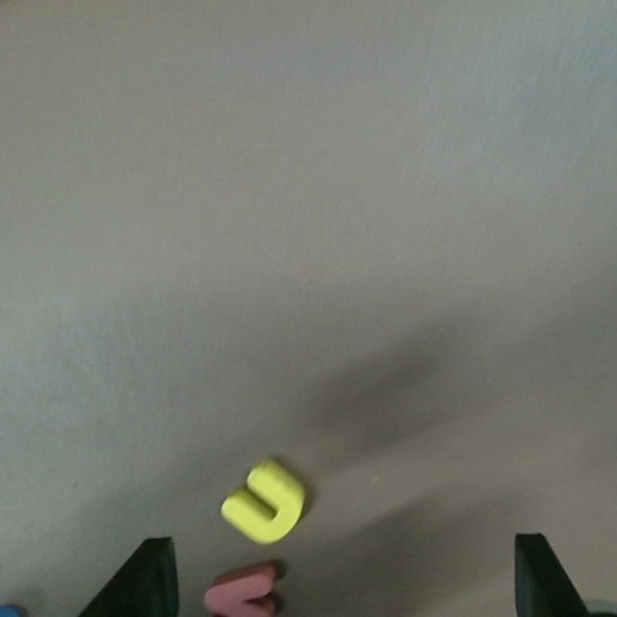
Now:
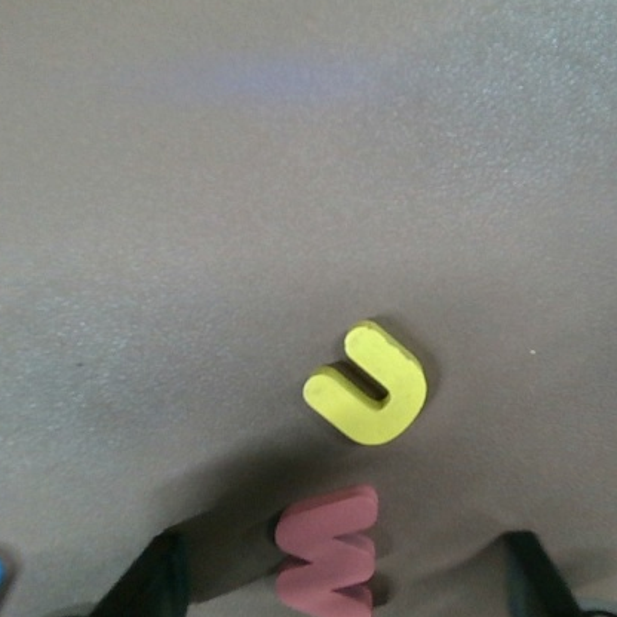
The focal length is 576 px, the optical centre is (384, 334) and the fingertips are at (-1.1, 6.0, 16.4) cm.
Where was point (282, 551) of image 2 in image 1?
[208, 609]
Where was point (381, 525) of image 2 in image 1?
[275, 594]
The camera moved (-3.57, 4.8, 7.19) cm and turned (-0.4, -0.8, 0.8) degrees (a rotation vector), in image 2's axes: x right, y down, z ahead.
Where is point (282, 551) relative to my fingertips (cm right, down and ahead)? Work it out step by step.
Match in image 1: (208, 609)
Lens distortion: small
Without the rotation = (208, 609) rotated by (0.4, 0.8, -0.8) degrees = (221, 605)
Parallax in x = 221 − 282 = -61 px
Pixels from centre = 221 − 384 = -163 px
Depth = (focal length × move right − pixels from centre × move ahead) ÷ parallax = (576 × (-3.57) − (-163) × 7.19) ÷ (-61) = (-2056.32 − (-1171.97)) ÷ (-61) = -884.35 ÷ (-61) = 14.5 cm
Right of the camera = (x − centre x) × depth ÷ focal length = (282 − 384) × 14.5 ÷ 576 = -2.6 cm
Down from the camera = (y − centre y) × depth ÷ focal length = (551 − 334) × 14.5 ÷ 576 = 5.5 cm
Offset = (right, down, depth) − fingertips = (-2.6, 5.5, 14.5) − (-1.1, 6.0, 16.4) = (-1.5, -0.5, -1.9) cm
Would the fingertips close on that exact spot? yes
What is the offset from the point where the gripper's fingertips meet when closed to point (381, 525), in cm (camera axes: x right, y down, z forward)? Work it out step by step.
Match in image 1: (275, 594)
Lens distortion: small
Without the rotation = (275, 594) rotated by (0.4, 0.8, -0.8) degrees = (287, 590)
Parallax in x = 287 − 381 = -94 px
Pixels from centre = 287 − 384 = -97 px
Depth = (focal length × move right − pixels from centre × move ahead) ÷ parallax = (576 × (-3.57) − (-97) × 7.19) ÷ (-94) = (-2056.32 − (-697.43)) ÷ (-94) = -1358.89 ÷ (-94) = 14.5 cm
Right of the camera = (x − centre x) × depth ÷ focal length = (381 − 384) × 14.5 ÷ 576 = -0.1 cm
Down from the camera = (y − centre y) × depth ÷ focal length = (525 − 334) × 14.5 ÷ 576 = 4.8 cm
Offset = (right, down, depth) − fingertips = (-0.1, 4.8, 14.5) − (-1.1, 6.0, 16.4) = (1.0, -1.2, -1.9) cm
Would the fingertips close on that exact spot? maybe
